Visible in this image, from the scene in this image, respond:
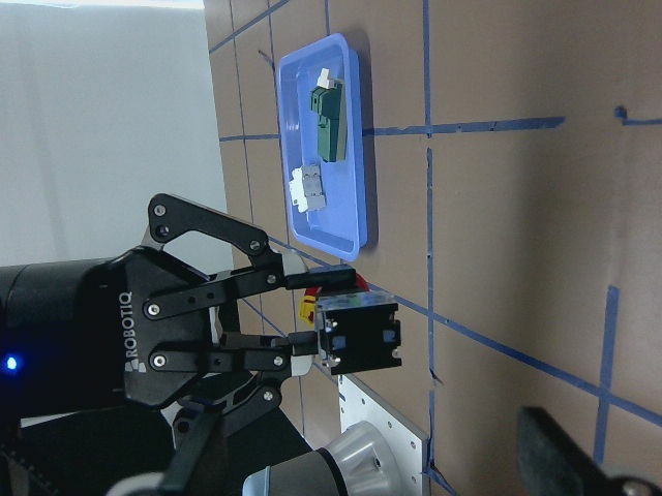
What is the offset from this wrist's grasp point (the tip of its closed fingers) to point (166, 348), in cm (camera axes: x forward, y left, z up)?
(6.8, 9.1, 1.0)

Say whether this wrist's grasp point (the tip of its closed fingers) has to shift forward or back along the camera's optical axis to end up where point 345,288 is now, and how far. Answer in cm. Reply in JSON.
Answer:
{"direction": "forward", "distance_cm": 9.3}

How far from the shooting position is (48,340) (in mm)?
209

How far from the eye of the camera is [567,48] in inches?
15.96

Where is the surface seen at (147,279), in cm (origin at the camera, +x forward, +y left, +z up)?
(22.8, 8.8, -1.5)

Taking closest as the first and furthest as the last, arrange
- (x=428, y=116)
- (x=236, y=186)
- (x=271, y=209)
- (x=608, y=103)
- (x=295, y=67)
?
(x=608, y=103) < (x=428, y=116) < (x=295, y=67) < (x=271, y=209) < (x=236, y=186)

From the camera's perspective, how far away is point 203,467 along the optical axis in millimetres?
123

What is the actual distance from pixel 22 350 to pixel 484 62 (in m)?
0.46

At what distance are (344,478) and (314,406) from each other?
1.081 ft

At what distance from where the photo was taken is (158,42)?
69.91 inches

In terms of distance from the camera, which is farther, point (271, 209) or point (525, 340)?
point (271, 209)

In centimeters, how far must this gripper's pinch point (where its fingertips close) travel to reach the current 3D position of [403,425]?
61.1

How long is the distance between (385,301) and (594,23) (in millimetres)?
320

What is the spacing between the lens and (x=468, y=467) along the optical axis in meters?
0.62

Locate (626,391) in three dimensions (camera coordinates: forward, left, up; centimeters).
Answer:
(40.9, -25.0, -12.2)

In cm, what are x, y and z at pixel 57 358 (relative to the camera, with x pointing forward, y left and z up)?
(21.2, 12.2, -4.9)

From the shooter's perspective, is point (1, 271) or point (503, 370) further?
point (503, 370)

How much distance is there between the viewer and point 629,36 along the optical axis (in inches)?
14.17

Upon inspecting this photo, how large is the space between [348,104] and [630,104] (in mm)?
385

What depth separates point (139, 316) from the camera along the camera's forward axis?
0.23 m

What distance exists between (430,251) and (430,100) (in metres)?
0.18

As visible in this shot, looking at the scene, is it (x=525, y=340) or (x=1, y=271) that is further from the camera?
(x=525, y=340)

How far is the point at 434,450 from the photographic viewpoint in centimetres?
67.9

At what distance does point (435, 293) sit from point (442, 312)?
25 millimetres

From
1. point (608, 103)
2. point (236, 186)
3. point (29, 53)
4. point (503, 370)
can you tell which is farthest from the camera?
point (29, 53)

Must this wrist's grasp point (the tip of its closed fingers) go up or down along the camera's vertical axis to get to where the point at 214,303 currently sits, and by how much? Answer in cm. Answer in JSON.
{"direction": "up", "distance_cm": 3.1}

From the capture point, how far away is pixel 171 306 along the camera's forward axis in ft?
0.75
